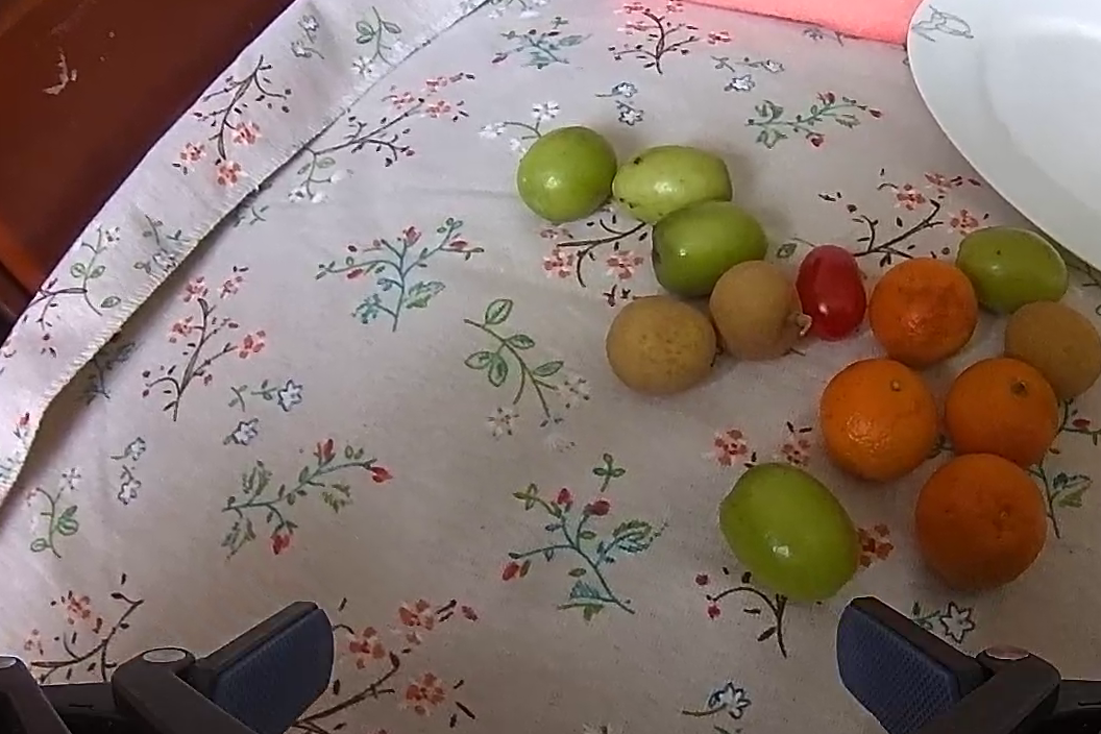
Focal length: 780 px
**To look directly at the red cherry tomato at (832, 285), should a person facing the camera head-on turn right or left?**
left

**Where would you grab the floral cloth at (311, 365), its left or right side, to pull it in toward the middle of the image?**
right

